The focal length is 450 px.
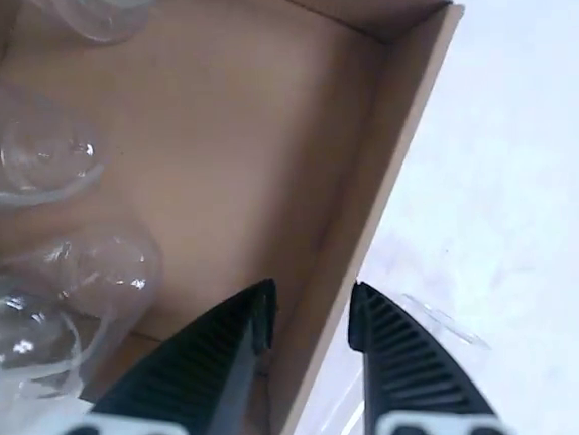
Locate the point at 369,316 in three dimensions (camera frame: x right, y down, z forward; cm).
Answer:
(2.1, 2.5, 11.6)

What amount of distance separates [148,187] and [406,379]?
5.31 inches

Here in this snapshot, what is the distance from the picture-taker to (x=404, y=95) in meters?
0.152

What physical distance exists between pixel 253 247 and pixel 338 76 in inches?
3.16

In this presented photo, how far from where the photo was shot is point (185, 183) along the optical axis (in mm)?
189

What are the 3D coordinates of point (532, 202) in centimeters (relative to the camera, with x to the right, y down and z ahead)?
(11.0, -0.7, 20.4)

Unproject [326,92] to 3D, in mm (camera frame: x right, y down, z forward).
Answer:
(15, -52, 189)

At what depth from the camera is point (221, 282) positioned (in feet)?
0.640

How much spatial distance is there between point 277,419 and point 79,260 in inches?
3.85

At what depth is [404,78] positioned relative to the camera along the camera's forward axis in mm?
160

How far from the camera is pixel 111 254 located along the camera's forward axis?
0.609ft

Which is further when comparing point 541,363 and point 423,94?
point 541,363

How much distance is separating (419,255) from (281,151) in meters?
0.076

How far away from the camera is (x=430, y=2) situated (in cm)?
14.5

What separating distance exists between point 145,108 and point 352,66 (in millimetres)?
86

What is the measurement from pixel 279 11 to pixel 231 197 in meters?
0.077

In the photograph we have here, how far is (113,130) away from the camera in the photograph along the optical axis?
185mm

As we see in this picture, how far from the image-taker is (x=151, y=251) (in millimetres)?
190

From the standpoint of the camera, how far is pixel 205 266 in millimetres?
194

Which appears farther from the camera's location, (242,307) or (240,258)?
(240,258)
